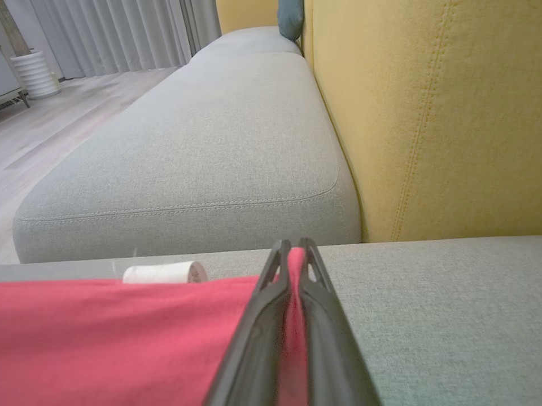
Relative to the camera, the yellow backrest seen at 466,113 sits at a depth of 254 mm.
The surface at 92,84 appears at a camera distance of 3018 mm.
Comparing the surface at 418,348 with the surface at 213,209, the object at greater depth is the surface at 213,209.
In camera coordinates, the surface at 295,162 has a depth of 441 mm.
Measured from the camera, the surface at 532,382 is 134 mm away.
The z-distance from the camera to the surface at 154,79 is 2823 mm.
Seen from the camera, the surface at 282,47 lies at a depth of 1367 mm.
